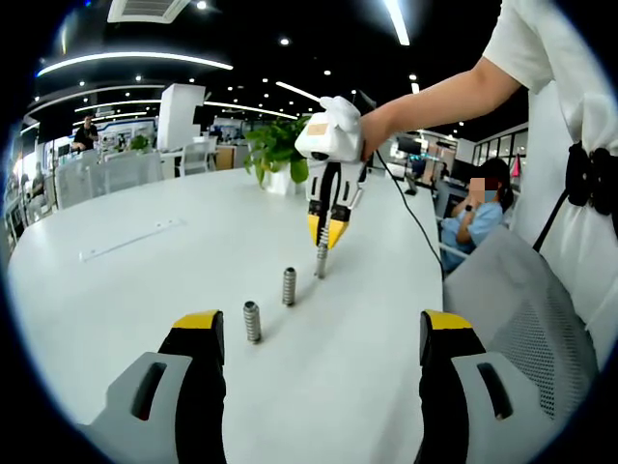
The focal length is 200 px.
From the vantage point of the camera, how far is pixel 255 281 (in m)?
0.290

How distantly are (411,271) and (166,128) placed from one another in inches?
217.95

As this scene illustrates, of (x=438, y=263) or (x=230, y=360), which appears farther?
(x=438, y=263)

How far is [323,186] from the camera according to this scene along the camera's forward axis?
0.963ft

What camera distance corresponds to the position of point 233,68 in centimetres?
350.6

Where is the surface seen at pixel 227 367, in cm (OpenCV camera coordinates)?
(-9.0, 14.2, 15.2)

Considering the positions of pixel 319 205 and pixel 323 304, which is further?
pixel 319 205

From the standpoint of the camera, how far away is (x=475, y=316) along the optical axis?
8.25 inches

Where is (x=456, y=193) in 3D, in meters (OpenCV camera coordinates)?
(1.799, -0.411, 2.191)

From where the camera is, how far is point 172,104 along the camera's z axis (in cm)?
337.0

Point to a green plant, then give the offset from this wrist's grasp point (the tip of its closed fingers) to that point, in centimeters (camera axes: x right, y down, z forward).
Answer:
(276, 150), offset (-14.2, -31.2, 53.2)

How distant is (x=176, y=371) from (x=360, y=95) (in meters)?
2.029

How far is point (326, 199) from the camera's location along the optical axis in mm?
301

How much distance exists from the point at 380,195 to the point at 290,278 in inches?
33.42

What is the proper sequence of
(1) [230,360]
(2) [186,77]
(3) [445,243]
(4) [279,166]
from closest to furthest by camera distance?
1. (1) [230,360]
2. (4) [279,166]
3. (3) [445,243]
4. (2) [186,77]

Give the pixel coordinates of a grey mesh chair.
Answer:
(520, 309)

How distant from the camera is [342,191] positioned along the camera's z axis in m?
0.276

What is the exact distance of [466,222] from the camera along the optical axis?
88.9 cm

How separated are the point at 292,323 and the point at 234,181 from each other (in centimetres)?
82.0
